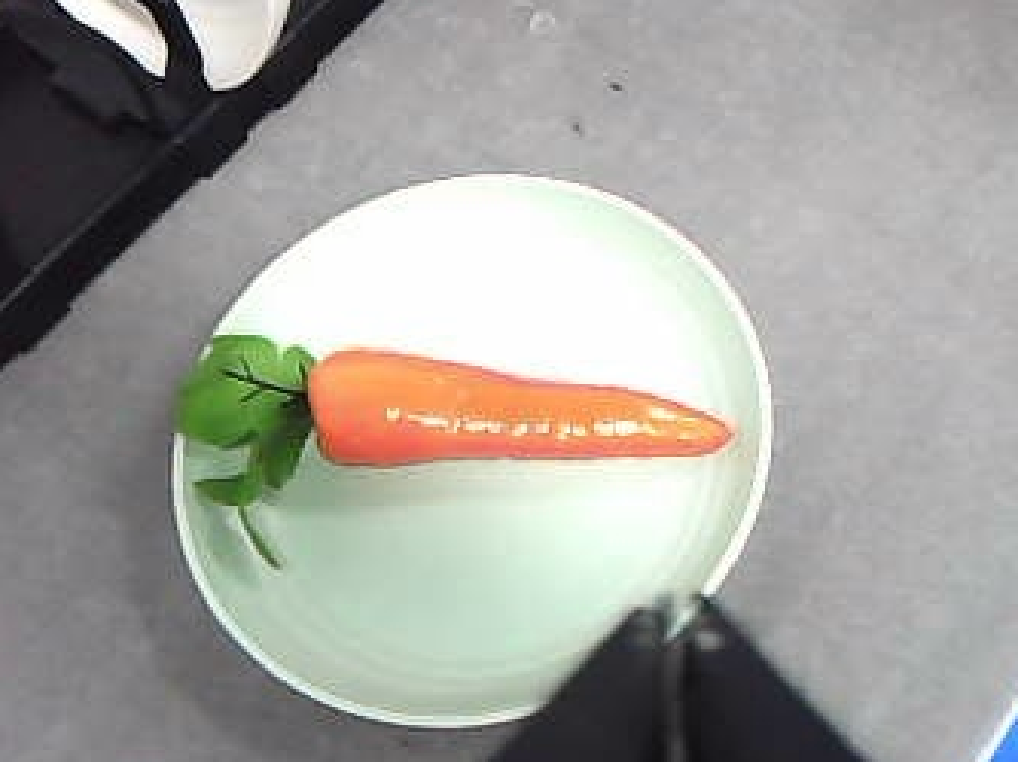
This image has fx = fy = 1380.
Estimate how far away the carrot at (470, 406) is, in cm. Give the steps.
Actual size ≈ 12.8 cm
Opposite edges: (309, 406), (687, 406)
Size in pixels = 687 − 309 = 378 px
Depth = focal length × actual size / size in pixels = 1380 × 12.8 / 378 = 46.7 cm
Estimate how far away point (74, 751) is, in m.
0.450
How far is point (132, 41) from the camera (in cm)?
54.5
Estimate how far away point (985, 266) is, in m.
0.506
